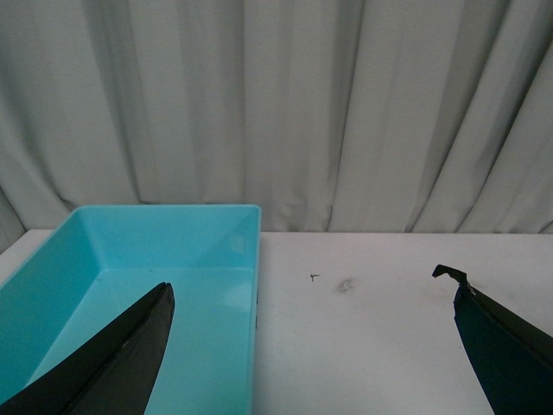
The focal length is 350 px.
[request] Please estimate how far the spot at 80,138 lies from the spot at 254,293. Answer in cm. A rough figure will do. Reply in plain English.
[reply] Roughly 34 centimetres.
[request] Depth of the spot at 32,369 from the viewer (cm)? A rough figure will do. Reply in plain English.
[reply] I'd estimate 36 centimetres.
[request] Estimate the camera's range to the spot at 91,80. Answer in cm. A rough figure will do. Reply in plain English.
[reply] I'd say 42 centimetres.
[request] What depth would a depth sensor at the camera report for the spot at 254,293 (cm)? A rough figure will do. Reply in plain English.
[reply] The spot at 254,293 sits about 32 centimetres away.
